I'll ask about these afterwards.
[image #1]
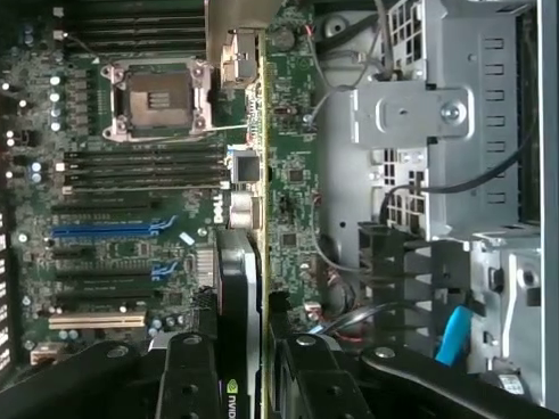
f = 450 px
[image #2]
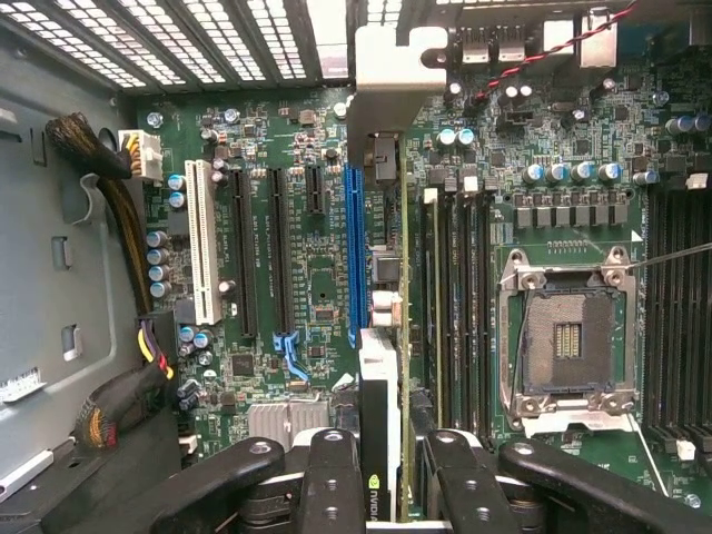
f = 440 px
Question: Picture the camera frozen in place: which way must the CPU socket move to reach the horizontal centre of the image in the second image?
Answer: left

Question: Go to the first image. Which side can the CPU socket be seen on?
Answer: left

